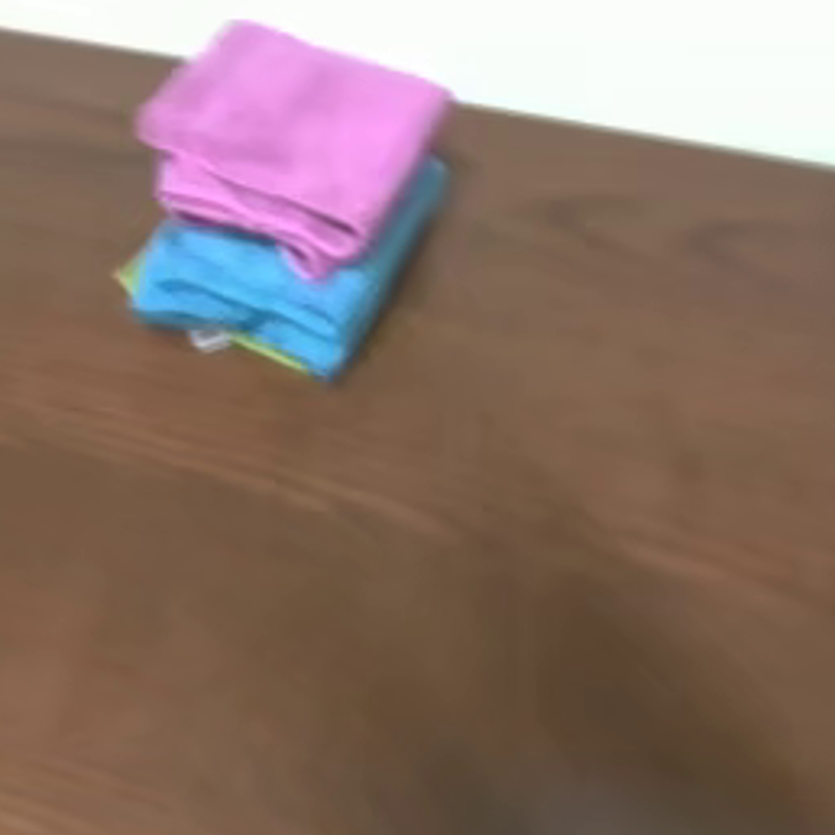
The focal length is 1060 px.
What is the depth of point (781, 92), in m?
0.659
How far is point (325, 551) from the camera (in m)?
0.472
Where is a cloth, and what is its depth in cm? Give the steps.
Pixel: (289, 127)
Edge pixels: (166, 84), (397, 193)
Apparent size = sqrt((397 - 166)**2 + (193 - 84)**2) = 255 px
Physical size ~ 12.9 cm
Distance from the camera = focal length * physical size / apparent size = 1060 * 12.9 / 255 = 53.6 cm
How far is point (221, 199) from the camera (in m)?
0.489
